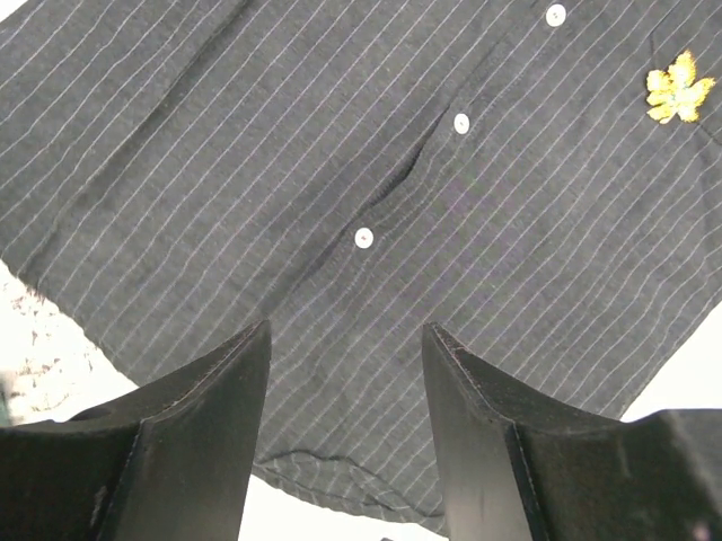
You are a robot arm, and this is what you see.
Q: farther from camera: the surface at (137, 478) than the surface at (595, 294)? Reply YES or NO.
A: NO
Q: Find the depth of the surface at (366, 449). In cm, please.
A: 28.4 cm
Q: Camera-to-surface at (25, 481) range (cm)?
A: 4.7 cm
